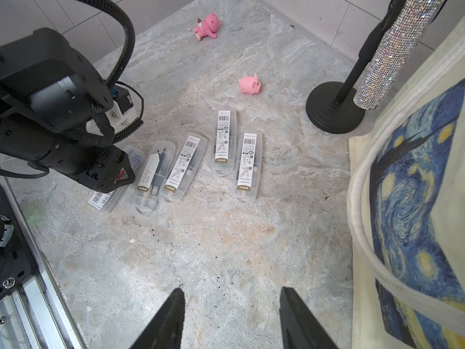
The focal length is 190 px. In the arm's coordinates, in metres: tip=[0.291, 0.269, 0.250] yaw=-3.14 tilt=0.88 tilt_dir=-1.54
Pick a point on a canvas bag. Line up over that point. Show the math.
Canvas bag: at (445, 181)
Going straight down, the gripper lands at: (238, 283)
Offset right in the image ≈ 0.160 m
Offset up in the image ≈ 0.073 m
Image right, in the arm's axes = (cos(yaw), sin(yaw)) = (cos(-3.14), sin(-3.14)) = (-1.000, -0.002)
Image up, in the arm's axes = (-sin(yaw), cos(yaw)) = (0.002, -1.000)
Move = offset right × image right + offset up × image up = 0.160 × (-1.000, -0.002) + 0.073 × (0.002, -1.000) = (-0.160, -0.073) m
Goal = tip + move = (0.291, 0.269) + (-0.160, -0.073) = (0.131, 0.196) m
Distance to move = √((-0.160)² + (-0.073)²) = 0.176 m
Lined up to begin with (within 0.02 m)? 0.176 ≥ 0.02, so no
